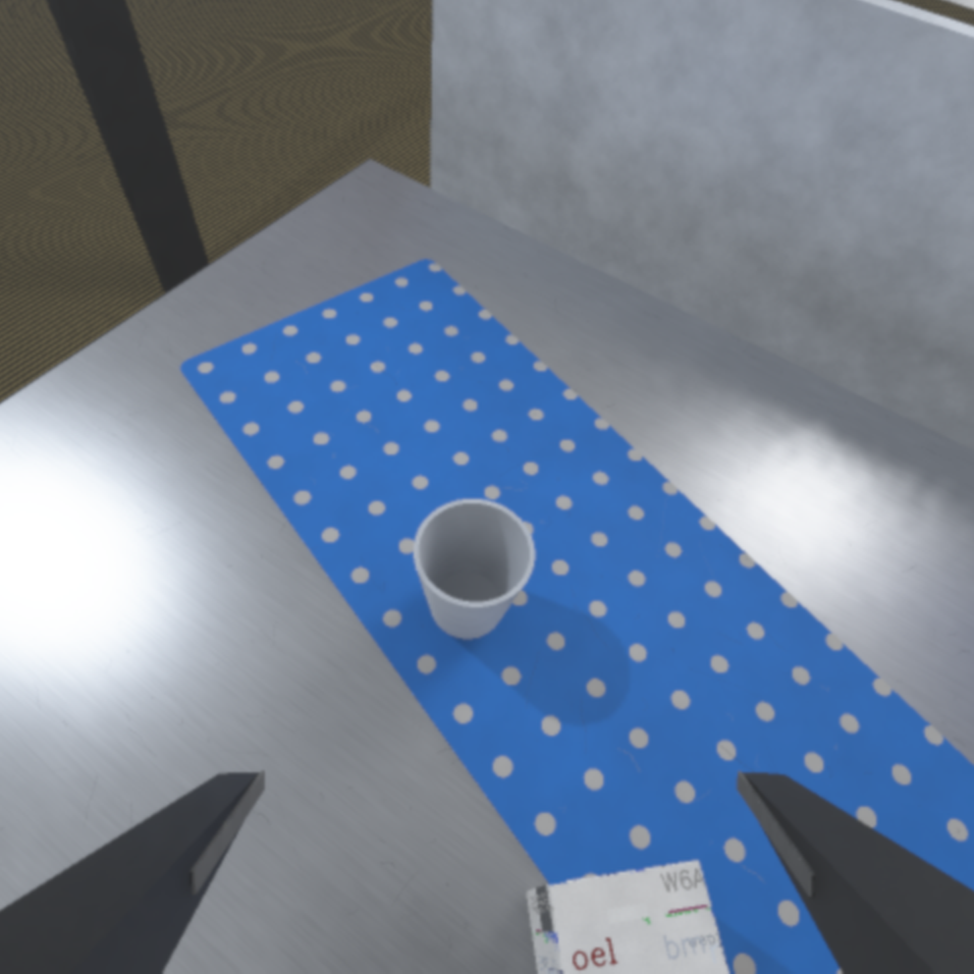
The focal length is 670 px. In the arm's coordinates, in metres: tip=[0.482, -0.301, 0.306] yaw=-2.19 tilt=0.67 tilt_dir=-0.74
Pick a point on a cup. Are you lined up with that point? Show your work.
Cup: at (471, 565)
Where the gripper would land if lowered straight down: (449, 874)
Error right in the image: about 0.008 m
Error up in the image: about 0.185 m
Image right, in the arm's axes = (cos(yaw), sin(yaw)) = (cos(-2.19), sin(-2.19)) = (-0.580, -0.814)
Image up, in the arm's axes = (-sin(yaw), cos(yaw)) = (0.814, -0.580)
Move = error right * image right + error up * image up = 0.008 * (-0.580, -0.814) + 0.185 * (0.814, -0.580) = (0.146, -0.114) m
Goal = tip + move = (0.482, -0.301) + (0.146, -0.114) = (0.628, -0.415) m
Distance to move = sqrt(0.146^2 + (-0.114)^2) = 0.185 m
Lined up (within 0.02 m)? 0.185 >= 0.02, so no
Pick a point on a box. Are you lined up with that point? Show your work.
Box: at (626, 924)
Where the gripper would land if lowered straight down: (449, 874)
Error right in the image: about 0.078 m
Error up in the image: about -0.023 m
Image right, in the arm's axes = (cos(yaw), sin(yaw)) = (cos(-2.19), sin(-2.19)) = (-0.580, -0.814)
Image up, in the arm's axes = (-sin(yaw), cos(yaw)) = (0.814, -0.580)
Move = error right * image right + error up * image up = 0.078 * (-0.580, -0.814) + (-0.023) * (0.814, -0.580) = (-0.064, -0.050) m
Goal = tip + move = (0.482, -0.301) + (-0.064, -0.050) = (0.418, -0.351) m
Distance to move = sqrt((-0.064)^2 + (-0.050)^2) = 0.081 m
Lined up (within 0.02 m)? 0.081 >= 0.02, so no
